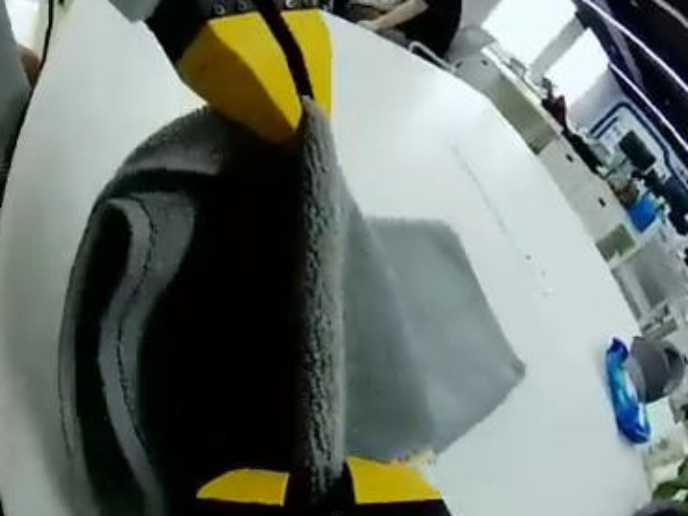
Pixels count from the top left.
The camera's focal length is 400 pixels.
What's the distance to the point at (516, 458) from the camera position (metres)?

0.280 metres

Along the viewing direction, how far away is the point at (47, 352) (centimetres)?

14.2 centimetres

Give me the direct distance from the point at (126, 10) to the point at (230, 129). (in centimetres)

5.4 centimetres

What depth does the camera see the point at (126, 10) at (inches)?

3.4 inches

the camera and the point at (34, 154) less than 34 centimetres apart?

yep

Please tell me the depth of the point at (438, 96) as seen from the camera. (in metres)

0.796 metres

